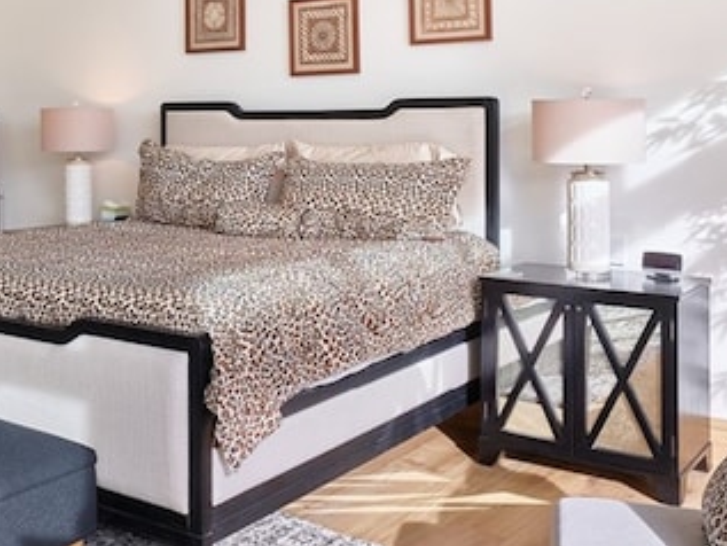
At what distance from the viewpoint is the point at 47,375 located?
286cm

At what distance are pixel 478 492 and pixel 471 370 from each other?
0.71 metres

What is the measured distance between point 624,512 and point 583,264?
1.84m

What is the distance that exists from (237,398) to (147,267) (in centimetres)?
82

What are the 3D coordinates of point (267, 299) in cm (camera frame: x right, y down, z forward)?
(-29, 8, 291)

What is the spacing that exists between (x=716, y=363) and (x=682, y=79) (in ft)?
3.81

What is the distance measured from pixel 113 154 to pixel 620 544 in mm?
4445

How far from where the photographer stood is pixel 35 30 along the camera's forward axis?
6.04m

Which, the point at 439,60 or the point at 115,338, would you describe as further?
the point at 439,60

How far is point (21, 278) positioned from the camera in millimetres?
3044

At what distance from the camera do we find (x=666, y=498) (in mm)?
3541

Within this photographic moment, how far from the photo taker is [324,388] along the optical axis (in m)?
3.12

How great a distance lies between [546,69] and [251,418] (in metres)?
2.46

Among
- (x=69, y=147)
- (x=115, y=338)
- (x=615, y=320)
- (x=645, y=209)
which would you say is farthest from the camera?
(x=69, y=147)

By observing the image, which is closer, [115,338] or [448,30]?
[115,338]

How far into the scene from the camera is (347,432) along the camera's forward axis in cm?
328

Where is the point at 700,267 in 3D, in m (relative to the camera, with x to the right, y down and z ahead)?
(1.35, -0.02, 4.23)

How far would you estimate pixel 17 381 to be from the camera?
9.67 ft

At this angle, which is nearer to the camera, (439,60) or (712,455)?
(712,455)

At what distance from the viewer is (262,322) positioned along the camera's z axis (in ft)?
9.20

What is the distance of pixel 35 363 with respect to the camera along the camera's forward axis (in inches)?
114

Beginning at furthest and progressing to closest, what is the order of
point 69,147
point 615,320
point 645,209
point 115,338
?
point 69,147
point 645,209
point 615,320
point 115,338

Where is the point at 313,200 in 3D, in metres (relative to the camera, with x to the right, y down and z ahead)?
(-0.23, -0.31, 4.35)
